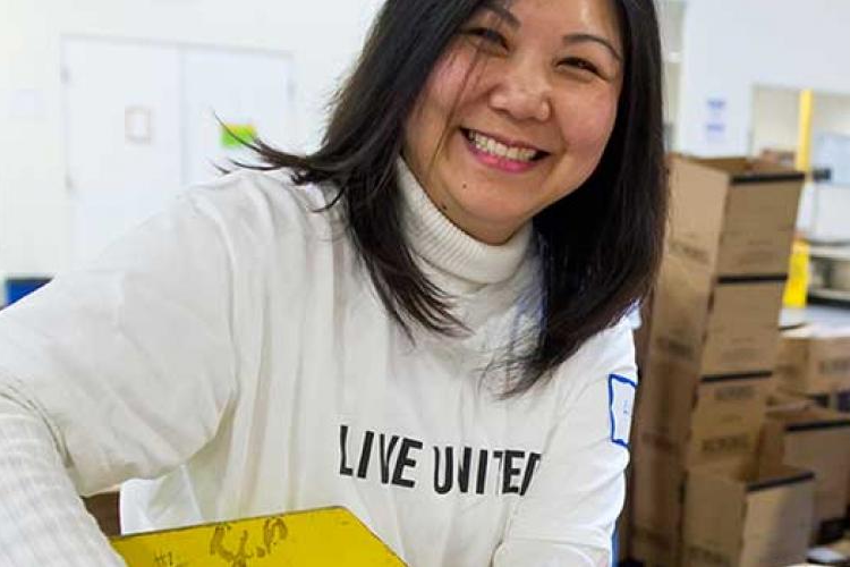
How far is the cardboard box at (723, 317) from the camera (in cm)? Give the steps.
Opposite edges: (646, 321), (780, 321)
Actual size ≈ 33.1 cm
Apparent size = 780 - 646 = 134 px
Focal length ≈ 1240 px
Depth = focal length * actual size / apparent size = 1240 * 33.1 / 134 = 306.3 cm
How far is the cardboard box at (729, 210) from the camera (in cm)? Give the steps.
Opposite edges: (670, 217), (798, 217)
Actual size ≈ 30.9 cm
Apparent size = 798 - 670 = 128 px
Depth = focal length * actual size / apparent size = 1240 * 30.9 / 128 = 299.3 cm
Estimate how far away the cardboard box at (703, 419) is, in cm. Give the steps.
Opposite edges: (636, 413), (766, 413)
Actual size ≈ 32.7 cm
Apparent size = 766 - 636 = 130 px
Depth = focal length * actual size / apparent size = 1240 * 32.7 / 130 = 311.9 cm
